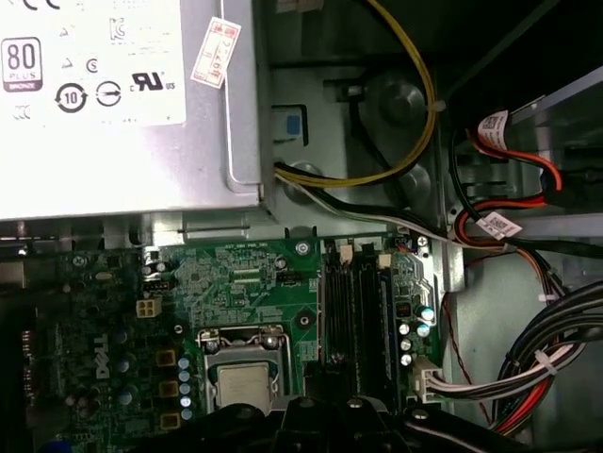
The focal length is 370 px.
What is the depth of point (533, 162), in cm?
15.8
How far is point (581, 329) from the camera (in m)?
0.171
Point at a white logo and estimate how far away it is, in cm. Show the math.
Location: (101, 344)
Opposite edges: (100, 337), (103, 379)
Span in pixels = √((103 - 100)² + (379 - 337)²) = 42 px
Physical span ≈ 2.5 cm
Depth = focal length × physical span / span in pixels = 370 × 2.5 / 42 = 22.0 cm
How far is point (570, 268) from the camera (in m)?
0.185
